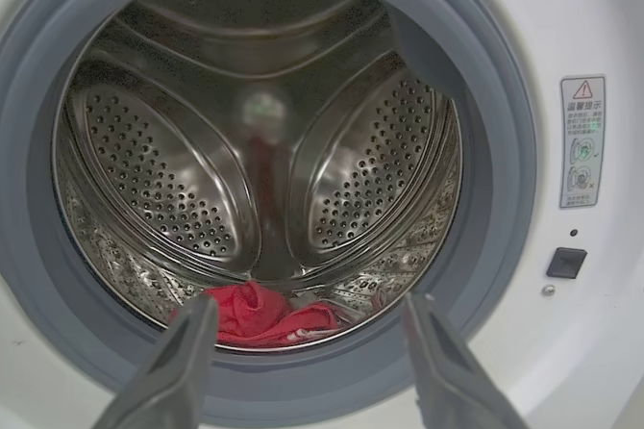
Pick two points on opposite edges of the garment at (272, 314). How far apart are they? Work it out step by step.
Physical span ≈ 5.1 cm
Opposite edges: (272, 291), (272, 346)
Span in the image = 346 − 291 = 55 px
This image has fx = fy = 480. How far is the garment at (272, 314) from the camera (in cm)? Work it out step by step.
Depth = focal length × physical span / span in the image = 480 × 5.1 / 55 = 44.5 cm
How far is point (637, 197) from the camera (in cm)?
29.7
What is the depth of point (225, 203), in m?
0.68
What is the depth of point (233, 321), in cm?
43.3
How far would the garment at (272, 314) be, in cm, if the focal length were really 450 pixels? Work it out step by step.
Depth = focal length × physical span / span in the image = 450 × 5.1 / 55 = 41.7 cm
